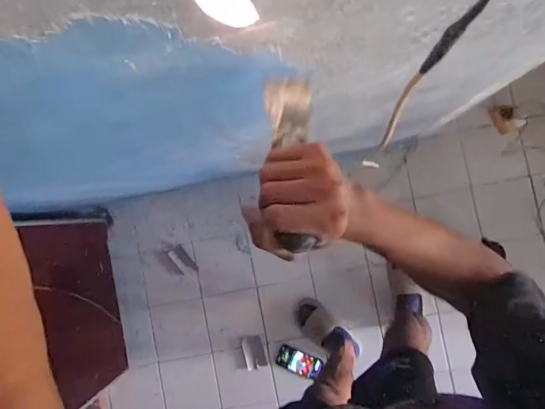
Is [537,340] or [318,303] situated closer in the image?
[537,340]

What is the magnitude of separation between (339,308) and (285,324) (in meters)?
0.214

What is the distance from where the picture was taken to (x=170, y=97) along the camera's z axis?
2.591 feet

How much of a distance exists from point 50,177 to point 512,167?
4.670 feet

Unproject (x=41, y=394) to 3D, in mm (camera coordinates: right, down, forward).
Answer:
(-122, 100, 215)

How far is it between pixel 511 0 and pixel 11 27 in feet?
1.407

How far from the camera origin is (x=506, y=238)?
4.602 ft

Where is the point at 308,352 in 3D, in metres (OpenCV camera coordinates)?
(0.135, 0.553, 1.476)

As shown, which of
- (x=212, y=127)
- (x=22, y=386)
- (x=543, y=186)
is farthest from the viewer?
(x=543, y=186)

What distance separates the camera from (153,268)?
5.056 ft

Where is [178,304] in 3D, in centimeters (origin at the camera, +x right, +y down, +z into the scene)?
(-35.7, 38.3, 153.2)

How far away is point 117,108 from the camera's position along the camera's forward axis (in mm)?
755

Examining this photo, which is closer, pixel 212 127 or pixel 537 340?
pixel 537 340

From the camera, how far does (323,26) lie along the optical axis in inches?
13.80

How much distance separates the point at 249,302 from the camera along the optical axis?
1512 millimetres

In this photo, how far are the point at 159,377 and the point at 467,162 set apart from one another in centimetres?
140.9

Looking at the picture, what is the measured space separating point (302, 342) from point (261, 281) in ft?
0.895

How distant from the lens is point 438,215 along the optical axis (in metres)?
1.432

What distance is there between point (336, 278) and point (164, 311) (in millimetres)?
670

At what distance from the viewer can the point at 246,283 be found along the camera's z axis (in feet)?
4.972

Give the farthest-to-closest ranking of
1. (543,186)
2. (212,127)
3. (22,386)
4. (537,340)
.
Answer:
1. (543,186)
2. (212,127)
3. (537,340)
4. (22,386)

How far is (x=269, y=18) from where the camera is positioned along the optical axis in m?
0.321

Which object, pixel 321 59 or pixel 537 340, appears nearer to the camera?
pixel 537 340
